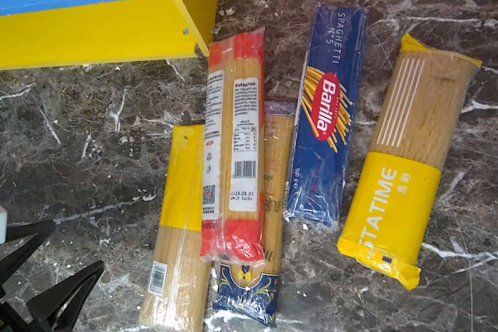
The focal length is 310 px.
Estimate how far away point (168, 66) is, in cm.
49.8
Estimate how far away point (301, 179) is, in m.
0.367
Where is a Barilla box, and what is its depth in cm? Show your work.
Pixel: (337, 39)
Opposite edges: (309, 220), (341, 7)
Apparent span = √((341 - 309)² + (220 - 7)²) = 215 px
True span ≈ 26.2 cm
Depth = focal length × true span / apparent span = 310 × 26.2 / 215 = 37.8 cm
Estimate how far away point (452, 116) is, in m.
0.353
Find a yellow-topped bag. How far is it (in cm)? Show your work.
Pixel: (392, 203)
Opposite edges: (375, 270), (445, 51)
Apparent span = √((445 - 375)² + (270 - 51)²) = 230 px
True span ≈ 25.9 cm
Depth = focal length × true span / apparent span = 310 × 25.9 / 230 = 34.9 cm
